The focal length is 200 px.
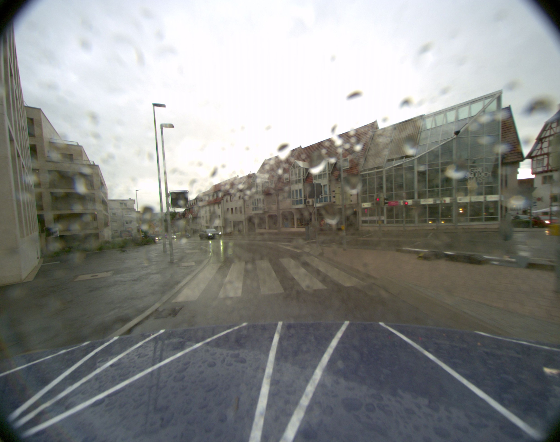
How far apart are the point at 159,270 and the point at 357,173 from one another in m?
20.1

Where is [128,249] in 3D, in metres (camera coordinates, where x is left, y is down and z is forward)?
(15.78, 2.74, 20.39)

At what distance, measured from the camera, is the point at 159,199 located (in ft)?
44.2

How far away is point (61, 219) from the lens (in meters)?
28.3

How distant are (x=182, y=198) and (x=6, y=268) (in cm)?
533

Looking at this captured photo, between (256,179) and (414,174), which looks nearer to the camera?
(414,174)

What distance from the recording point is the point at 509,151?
19.1m

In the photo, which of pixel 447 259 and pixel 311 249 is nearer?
pixel 447 259

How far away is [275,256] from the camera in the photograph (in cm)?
952

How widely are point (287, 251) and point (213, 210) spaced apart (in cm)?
4411

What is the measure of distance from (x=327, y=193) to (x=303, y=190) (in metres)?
3.87

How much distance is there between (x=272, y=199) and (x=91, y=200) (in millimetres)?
29963

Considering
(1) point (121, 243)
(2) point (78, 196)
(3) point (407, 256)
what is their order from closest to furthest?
(3) point (407, 256) → (1) point (121, 243) → (2) point (78, 196)

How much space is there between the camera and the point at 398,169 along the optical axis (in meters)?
18.9

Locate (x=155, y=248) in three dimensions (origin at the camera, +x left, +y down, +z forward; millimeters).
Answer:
(12367, 2474, 19358)

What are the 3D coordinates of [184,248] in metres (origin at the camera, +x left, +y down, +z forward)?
(8.21, 2.14, 16.71)

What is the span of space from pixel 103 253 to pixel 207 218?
3760 centimetres

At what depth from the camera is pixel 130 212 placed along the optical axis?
203 feet

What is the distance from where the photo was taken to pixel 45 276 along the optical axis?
793 centimetres

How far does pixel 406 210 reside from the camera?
18.9 m

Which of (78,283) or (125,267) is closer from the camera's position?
(78,283)

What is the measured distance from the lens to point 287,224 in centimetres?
3350

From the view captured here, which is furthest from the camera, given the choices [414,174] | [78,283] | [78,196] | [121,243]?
[78,196]
